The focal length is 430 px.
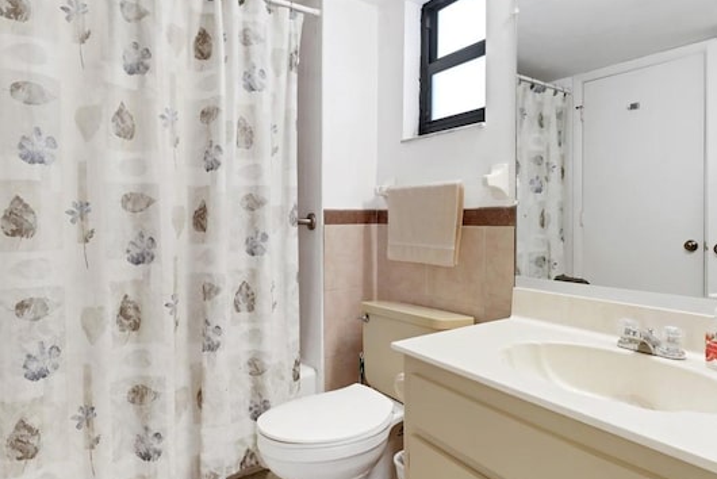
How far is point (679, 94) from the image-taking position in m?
1.07

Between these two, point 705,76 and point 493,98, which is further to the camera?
point 493,98

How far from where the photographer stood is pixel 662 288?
1.11m

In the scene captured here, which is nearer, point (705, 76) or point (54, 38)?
point (705, 76)

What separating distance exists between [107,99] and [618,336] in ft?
5.67

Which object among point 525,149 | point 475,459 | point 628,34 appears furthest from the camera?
point 525,149

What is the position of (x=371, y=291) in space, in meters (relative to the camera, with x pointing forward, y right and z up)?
(2.03, 0.06, -0.25)

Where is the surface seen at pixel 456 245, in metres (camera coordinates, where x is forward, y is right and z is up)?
(1.56, 0.36, -0.02)

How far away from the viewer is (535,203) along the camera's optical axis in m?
1.40

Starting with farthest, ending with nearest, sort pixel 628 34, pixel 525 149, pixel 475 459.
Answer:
pixel 525 149 > pixel 628 34 > pixel 475 459

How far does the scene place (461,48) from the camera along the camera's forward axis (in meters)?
1.78

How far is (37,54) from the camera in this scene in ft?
4.29

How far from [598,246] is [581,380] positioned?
0.39 metres

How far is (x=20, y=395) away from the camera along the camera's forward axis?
4.28 feet

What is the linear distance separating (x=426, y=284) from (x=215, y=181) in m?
0.93

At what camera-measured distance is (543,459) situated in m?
0.79

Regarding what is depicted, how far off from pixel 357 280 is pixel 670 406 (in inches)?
49.6

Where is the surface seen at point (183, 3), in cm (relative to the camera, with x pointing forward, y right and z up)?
(156, -65, 87)

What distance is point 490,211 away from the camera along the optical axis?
1524 millimetres

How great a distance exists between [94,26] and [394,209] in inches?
49.5

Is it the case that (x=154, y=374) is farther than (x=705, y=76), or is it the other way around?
(x=154, y=374)

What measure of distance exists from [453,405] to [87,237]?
1.27 meters

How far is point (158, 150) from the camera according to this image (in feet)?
4.91
